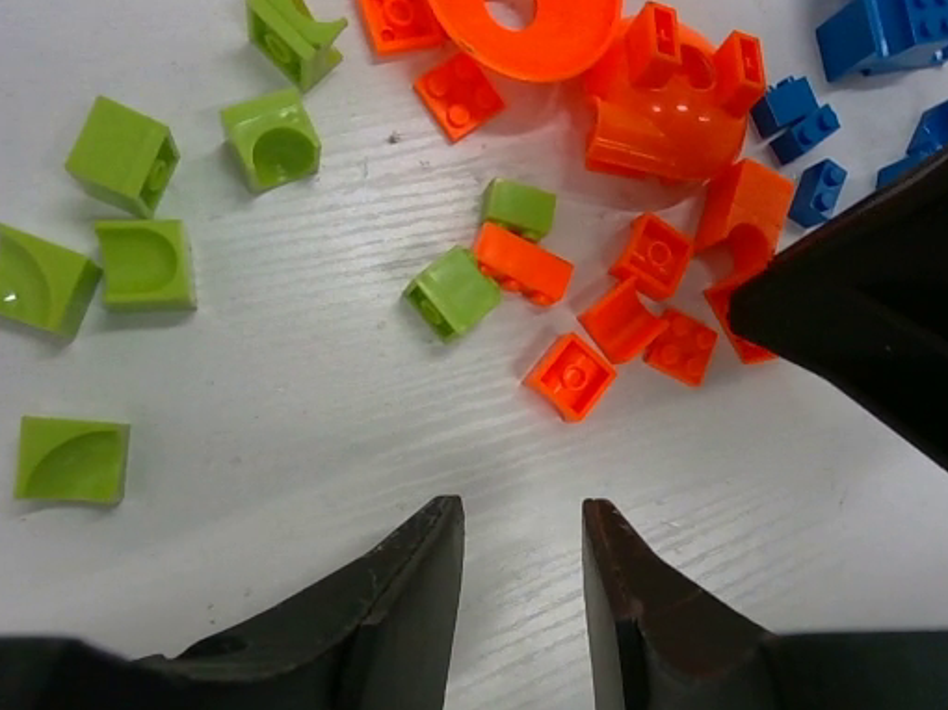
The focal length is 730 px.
Suppose the green brick seen at (123, 158) and a cup placed at the exact middle of the image trade positions. Which way does the cup travel, right or left?
left
Is this statement true or false: the small orange brick seen at (458, 93) is not to the left of the green brick seen at (123, 158)?
true
If you convert top-origin pixel y to y-up coordinates using y' = height - y, which has the smaller y', the green brick seen at (123, 158) or the orange square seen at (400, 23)?
the green brick
